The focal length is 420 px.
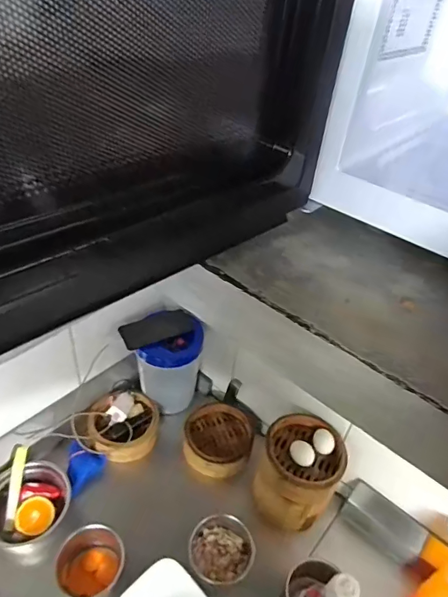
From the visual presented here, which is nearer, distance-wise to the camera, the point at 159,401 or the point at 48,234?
the point at 48,234

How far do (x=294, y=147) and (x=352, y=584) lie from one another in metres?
0.739

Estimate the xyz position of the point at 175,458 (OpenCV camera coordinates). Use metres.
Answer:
(-0.129, 0.424, 1.125)

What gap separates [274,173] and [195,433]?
87.3cm

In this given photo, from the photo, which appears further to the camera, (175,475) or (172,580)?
(175,475)

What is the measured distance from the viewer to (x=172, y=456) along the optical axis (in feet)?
3.692

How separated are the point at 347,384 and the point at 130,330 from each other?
81.2cm

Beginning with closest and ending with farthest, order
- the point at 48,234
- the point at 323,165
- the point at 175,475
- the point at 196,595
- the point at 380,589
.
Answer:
the point at 48,234, the point at 323,165, the point at 196,595, the point at 380,589, the point at 175,475

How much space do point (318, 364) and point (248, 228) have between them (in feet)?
0.350

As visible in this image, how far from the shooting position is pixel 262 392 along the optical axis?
110.5cm

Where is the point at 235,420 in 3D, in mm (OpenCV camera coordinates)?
(28, 308, 1073)

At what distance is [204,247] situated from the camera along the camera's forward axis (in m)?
0.279

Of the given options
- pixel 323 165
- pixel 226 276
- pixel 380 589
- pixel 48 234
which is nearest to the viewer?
pixel 48 234

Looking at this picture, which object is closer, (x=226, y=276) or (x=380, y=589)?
(x=226, y=276)

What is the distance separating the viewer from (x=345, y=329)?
26.7 cm

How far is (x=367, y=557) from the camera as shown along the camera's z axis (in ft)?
3.314

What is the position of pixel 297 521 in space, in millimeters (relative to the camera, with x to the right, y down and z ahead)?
(158, 478, 908)

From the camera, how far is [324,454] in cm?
87.5

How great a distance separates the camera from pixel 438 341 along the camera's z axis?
10.48 inches

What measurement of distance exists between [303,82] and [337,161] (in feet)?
0.247

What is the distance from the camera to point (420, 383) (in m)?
0.240

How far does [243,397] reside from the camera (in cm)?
110.9

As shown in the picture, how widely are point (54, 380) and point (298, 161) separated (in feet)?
3.200
